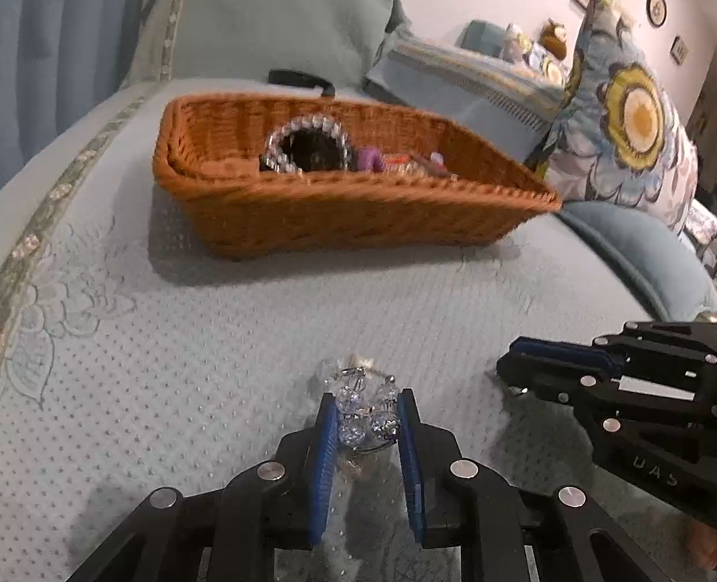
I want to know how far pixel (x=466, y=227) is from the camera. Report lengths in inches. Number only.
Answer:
9.6
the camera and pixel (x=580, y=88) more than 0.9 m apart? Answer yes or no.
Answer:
no
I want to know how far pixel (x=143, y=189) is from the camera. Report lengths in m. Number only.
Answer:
0.238
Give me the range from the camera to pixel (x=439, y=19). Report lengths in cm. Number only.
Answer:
109.5
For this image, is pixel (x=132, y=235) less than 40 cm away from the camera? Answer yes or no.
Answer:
yes
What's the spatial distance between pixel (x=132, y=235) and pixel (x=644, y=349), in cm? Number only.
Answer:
29.4
